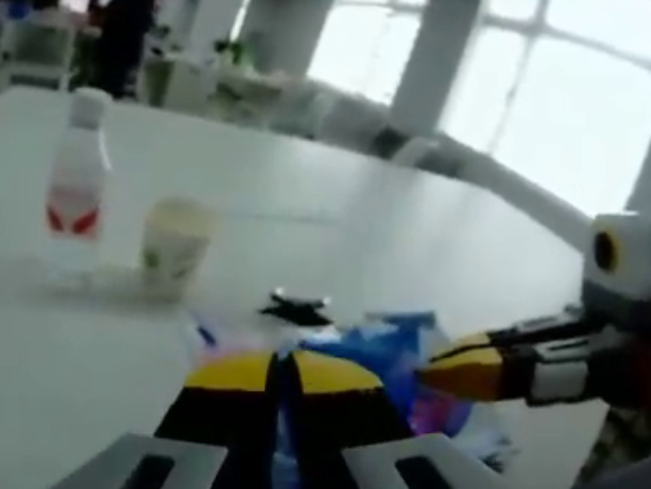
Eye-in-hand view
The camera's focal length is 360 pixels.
Input: How wide does the hand have to open to take the white paper cup near (169, 247)?
A. 57 mm B. 17 mm C. 9 mm D. 31 mm
Output: A. 57 mm
Input: I want to know how far the white paper cup near (169, 247) is from the bottle near (83, 166).
A. 99 mm B. 48 mm C. 23 mm D. 205 mm
Output: A. 99 mm
Input: From where this photo was taken, how far away is the white paper cup near (169, 247)?
A. 194 mm B. 670 mm C. 293 mm D. 443 mm
Output: C. 293 mm
